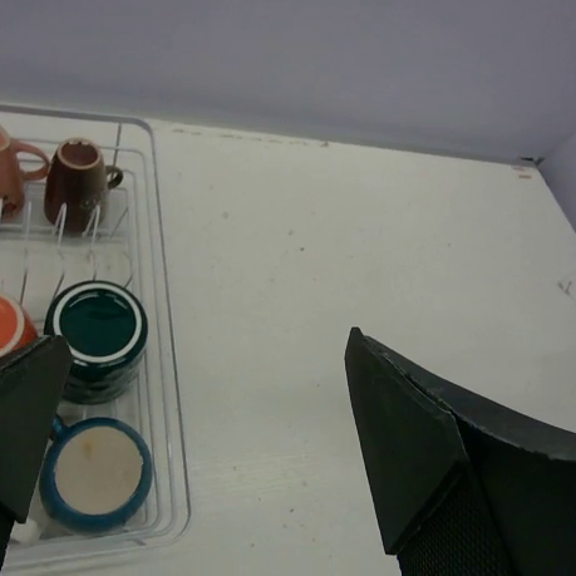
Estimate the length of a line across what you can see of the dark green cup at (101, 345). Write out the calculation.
True size ~ 10.5 cm
Opposite edges: (83, 283), (116, 396)
Apparent size = sqrt((116 - 83)**2 + (396 - 283)**2) = 118 px
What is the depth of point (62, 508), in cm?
34.1
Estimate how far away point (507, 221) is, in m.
0.784
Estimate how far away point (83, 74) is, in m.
0.641
